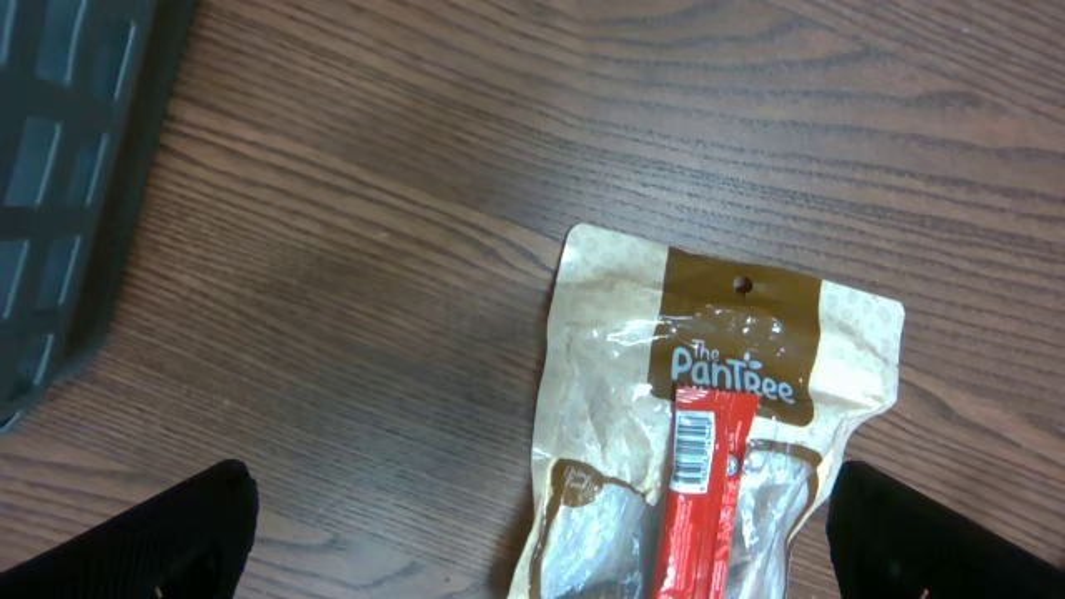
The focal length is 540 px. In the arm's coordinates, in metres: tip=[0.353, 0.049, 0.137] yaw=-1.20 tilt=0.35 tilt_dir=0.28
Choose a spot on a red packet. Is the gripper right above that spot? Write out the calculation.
Red packet: pixel (711, 413)
Where the gripper would land: (520, 341)
Error right in the picture ≈ 0.076 m
Error up in the picture ≈ -0.023 m
Picture right, in the arm's axes = (cos(yaw), sin(yaw)) = (cos(-1.20), sin(-1.20)) = (0.362, -0.932)
Picture up, in the arm's axes = (-sin(yaw), cos(yaw)) = (0.932, 0.362)
Move = error right × picture right + error up × picture up = 0.076 × (0.362, -0.932) + (-0.023) × (0.932, 0.362) = (0.006, -0.079) m
Goal = tip + move = (0.353, 0.049) + (0.006, -0.079) = (0.359, -0.030) m
Length of the move = √(0.006² + (-0.079)²) = 0.079 m
Lined up (within 0.02 m)? 0.079 ≥ 0.02, so no
